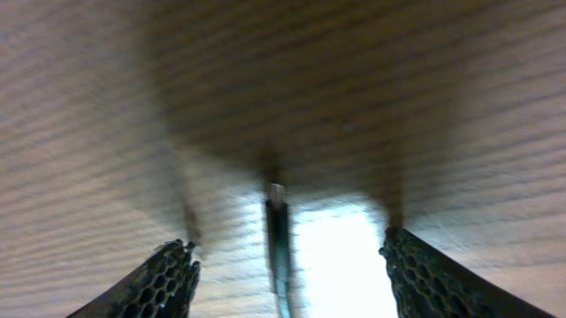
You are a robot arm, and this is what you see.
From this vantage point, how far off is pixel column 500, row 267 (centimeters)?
roughly 9.3 cm
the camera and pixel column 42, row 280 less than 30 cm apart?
yes
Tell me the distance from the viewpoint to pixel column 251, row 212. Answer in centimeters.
roughly 9.3 cm
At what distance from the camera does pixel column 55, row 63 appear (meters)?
roughly 0.079 m
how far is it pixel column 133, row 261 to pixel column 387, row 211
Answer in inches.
roughly 3.7 in
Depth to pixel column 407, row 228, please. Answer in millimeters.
roughly 90 mm
